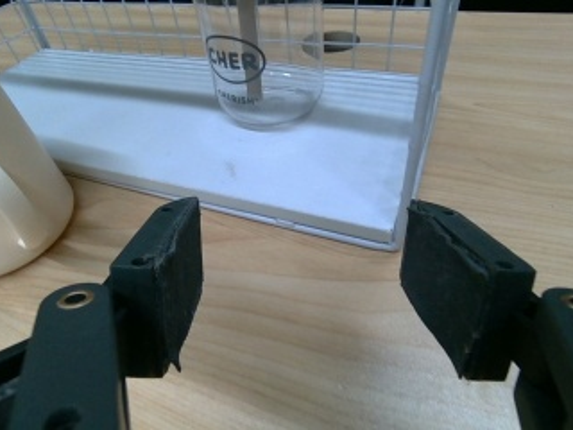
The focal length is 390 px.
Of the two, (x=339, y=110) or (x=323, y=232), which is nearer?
(x=323, y=232)

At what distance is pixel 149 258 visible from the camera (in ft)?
0.24

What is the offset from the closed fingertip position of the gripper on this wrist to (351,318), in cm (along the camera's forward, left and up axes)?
(6.0, -2.4, -3.9)

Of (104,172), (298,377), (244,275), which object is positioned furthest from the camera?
(104,172)

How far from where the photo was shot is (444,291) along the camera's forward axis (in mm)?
86

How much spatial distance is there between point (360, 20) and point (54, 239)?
35.0 centimetres

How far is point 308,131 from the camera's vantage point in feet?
0.80

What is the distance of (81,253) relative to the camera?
0.21m

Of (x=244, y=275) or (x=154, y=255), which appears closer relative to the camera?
(x=154, y=255)

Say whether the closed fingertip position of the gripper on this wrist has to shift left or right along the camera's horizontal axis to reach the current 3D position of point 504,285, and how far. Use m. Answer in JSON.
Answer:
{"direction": "right", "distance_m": 0.035}

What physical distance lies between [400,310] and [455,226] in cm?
9.5

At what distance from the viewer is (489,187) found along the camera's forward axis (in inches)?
8.66

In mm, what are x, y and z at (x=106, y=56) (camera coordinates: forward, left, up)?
(362, 171, 151)

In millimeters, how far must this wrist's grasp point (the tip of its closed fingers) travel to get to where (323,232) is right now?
90

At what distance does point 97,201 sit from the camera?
24.2 cm

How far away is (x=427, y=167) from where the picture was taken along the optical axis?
0.23 m

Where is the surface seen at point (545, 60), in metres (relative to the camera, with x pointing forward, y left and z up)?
(0.310, -0.202, 0.121)

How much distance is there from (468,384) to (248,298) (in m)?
0.10

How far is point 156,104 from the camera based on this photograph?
0.29 metres

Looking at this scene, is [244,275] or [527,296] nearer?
[527,296]

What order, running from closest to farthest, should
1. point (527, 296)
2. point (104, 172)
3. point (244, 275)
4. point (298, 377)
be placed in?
point (527, 296)
point (298, 377)
point (244, 275)
point (104, 172)

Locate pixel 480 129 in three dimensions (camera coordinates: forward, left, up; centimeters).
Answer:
(25.6, -12.6, 5.5)

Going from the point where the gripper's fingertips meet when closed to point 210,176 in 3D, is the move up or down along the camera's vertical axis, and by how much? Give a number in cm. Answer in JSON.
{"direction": "up", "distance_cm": 2.9}

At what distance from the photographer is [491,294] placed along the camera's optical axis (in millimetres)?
72

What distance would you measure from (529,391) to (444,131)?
21.6 cm

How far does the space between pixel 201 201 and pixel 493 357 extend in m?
0.17

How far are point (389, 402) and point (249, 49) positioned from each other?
178 millimetres
